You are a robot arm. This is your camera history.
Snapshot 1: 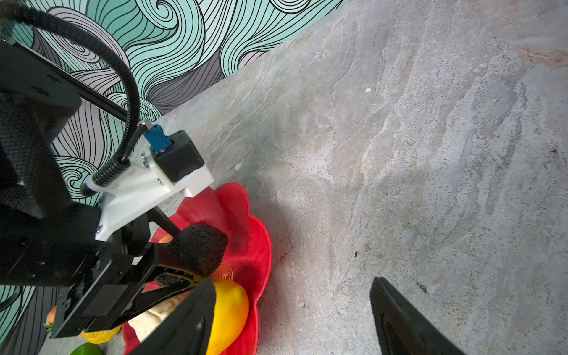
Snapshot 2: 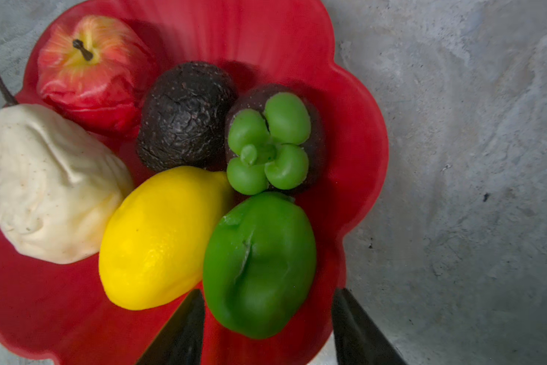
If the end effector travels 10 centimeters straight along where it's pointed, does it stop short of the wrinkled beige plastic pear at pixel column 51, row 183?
nope
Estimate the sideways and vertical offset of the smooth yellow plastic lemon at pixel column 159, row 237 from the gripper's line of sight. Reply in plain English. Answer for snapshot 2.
Roughly 5.0 centimeters left and 0.2 centimeters up.
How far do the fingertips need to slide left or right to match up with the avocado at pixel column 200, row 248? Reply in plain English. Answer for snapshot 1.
Probably 10.0 centimeters left.
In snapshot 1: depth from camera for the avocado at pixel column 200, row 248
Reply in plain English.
I'd estimate 22.1 centimeters.
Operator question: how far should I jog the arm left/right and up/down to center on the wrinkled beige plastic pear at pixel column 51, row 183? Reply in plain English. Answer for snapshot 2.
That's 10.6 centimeters left and 2.1 centimeters up.
